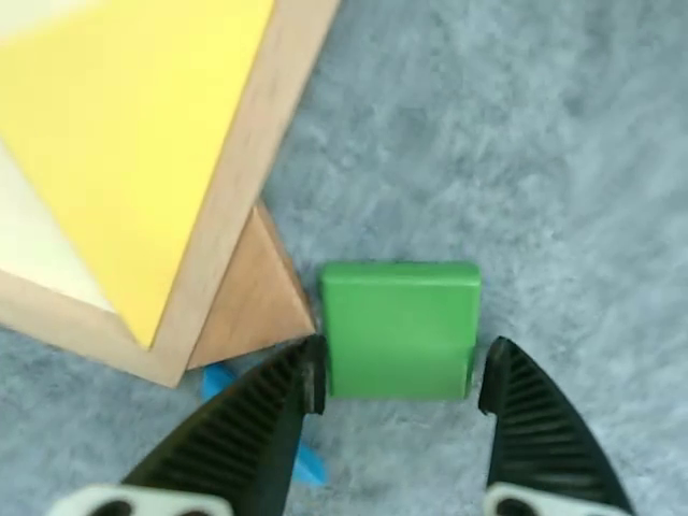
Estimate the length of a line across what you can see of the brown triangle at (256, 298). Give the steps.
Actual span ≈ 2.3 cm
Endpoints: (221, 284), (314, 322)
Apparent span = sqrt((314 - 221)^2 + (322 - 284)^2) = 100 px
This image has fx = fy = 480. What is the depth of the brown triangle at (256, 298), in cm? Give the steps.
Depth = focal length * actual span / apparent span = 480 * 2.3 / 100 = 11.0 cm
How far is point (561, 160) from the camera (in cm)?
10.2
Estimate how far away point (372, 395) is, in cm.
12.0
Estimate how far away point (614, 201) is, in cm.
10.6
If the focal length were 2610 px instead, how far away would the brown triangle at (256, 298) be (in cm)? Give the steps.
Depth = focal length * actual span / apparent span = 2610 * 2.3 / 100 = 60.0 cm
